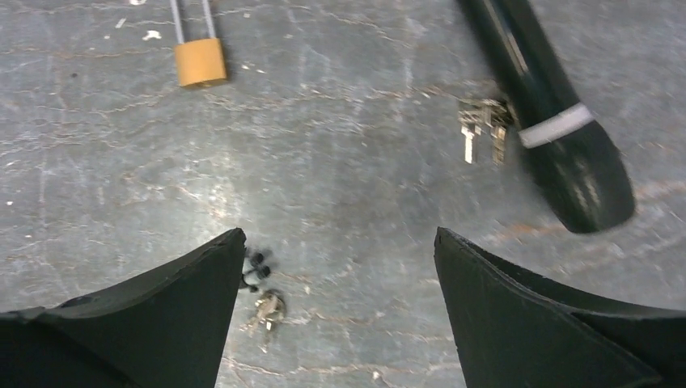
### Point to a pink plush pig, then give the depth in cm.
I don't see any pink plush pig in this image.

### How far left or right of the fingertips is the keys seen at [468, 145]?
right 8.5 centimetres

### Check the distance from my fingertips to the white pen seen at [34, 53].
No white pen in view, so I can't say.

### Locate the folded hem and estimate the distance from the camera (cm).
This photo doesn't show any folded hem.

